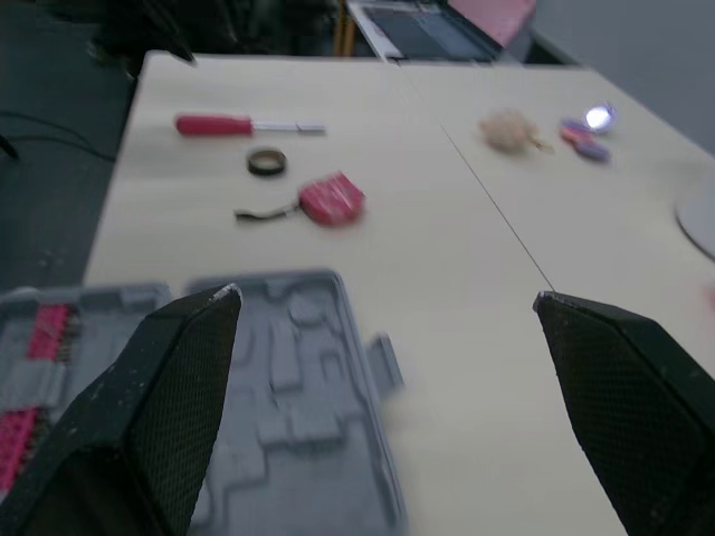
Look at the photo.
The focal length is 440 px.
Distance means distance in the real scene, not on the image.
The distance separating the spot at (277,142) and the spot at (289,444) is roughly 14 inches.
The distance separating the case at (279,381) and the spot at (36,306) is roughly 7 inches.
The distance separating the spot at (487,40) and the spot at (331,131) is roughly 29 inches.
The distance separating the spot at (194,452) and the spot at (552,333) is roughly 3 inches.
